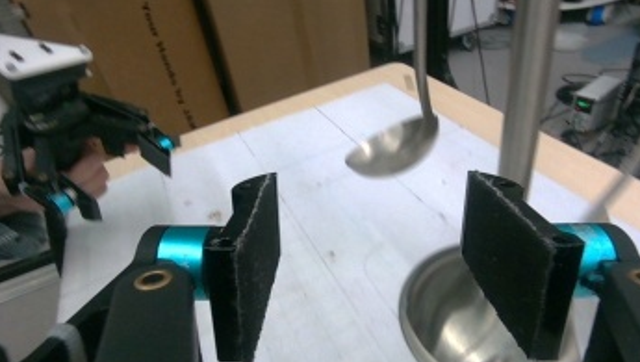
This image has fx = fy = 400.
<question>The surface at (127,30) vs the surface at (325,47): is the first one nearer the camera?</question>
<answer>yes</answer>
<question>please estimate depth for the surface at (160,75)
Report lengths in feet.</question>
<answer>5.0 feet</answer>
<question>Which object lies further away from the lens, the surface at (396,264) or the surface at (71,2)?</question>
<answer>the surface at (71,2)</answer>
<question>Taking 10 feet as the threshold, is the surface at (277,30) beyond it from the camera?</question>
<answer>no</answer>
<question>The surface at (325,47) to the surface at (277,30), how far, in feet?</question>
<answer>0.9 feet</answer>
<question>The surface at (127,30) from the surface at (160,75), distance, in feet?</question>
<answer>0.7 feet</answer>
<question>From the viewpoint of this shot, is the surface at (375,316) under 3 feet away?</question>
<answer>yes</answer>
